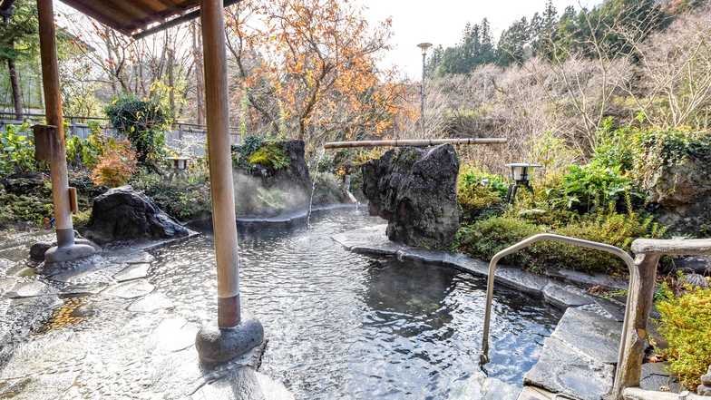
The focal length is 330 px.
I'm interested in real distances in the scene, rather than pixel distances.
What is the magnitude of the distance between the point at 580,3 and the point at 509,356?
1110 centimetres

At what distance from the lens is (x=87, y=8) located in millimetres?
3943

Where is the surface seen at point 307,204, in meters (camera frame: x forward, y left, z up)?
(10.44, 1.51, -0.14)

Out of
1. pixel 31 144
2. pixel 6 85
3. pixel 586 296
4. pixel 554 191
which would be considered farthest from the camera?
pixel 6 85

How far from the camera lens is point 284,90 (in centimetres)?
1111

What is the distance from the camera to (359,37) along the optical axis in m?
9.70

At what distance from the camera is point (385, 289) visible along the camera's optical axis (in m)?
4.30

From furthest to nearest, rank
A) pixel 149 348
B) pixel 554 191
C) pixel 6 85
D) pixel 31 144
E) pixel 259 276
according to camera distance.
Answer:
1. pixel 6 85
2. pixel 31 144
3. pixel 554 191
4. pixel 259 276
5. pixel 149 348

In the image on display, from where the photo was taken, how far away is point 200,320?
3287 millimetres

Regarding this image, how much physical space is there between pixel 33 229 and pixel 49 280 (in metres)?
3.43

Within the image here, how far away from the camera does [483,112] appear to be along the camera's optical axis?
17609 mm

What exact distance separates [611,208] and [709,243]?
4.01m

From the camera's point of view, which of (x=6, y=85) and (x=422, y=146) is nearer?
(x=422, y=146)

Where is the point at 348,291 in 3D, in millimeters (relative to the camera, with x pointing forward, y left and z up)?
(4203, 87, -1169)

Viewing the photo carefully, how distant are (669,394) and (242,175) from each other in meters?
9.11

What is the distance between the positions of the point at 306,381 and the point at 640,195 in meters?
5.80

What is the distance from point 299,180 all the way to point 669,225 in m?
8.30

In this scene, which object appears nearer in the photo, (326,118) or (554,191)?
(554,191)

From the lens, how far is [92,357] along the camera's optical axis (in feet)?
8.61

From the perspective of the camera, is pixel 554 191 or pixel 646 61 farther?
pixel 646 61

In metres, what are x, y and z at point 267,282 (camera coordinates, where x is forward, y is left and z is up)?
(4.41, 1.18, -1.10)

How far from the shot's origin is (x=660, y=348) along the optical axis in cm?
279

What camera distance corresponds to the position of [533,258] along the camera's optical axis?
482 cm
